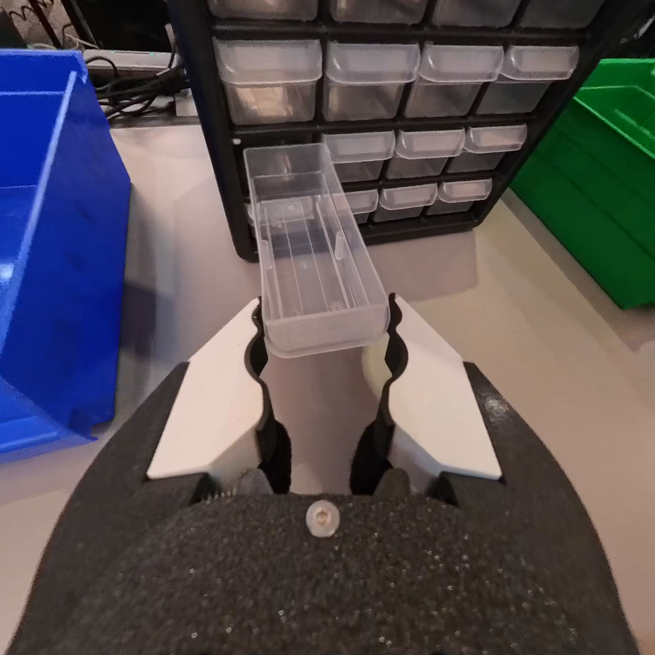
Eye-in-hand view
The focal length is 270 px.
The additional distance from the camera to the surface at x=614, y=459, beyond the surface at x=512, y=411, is 13.4 cm.
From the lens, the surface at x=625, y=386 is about 24.0 cm away.
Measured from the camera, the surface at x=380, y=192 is 24.6 cm away.
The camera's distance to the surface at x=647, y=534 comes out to 18.7 cm.
